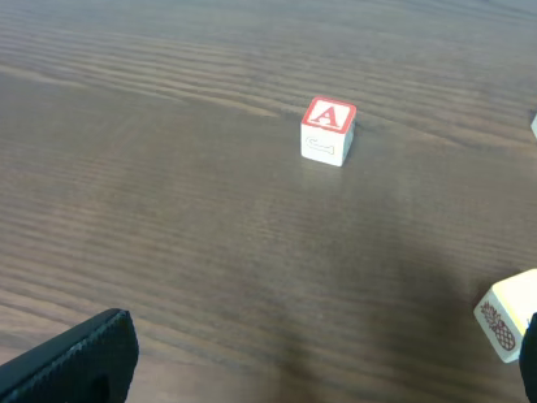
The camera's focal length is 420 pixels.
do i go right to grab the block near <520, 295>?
yes
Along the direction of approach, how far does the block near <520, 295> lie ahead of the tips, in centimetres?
8.5
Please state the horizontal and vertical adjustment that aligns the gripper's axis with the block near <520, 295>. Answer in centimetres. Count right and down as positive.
9.3, 6.3
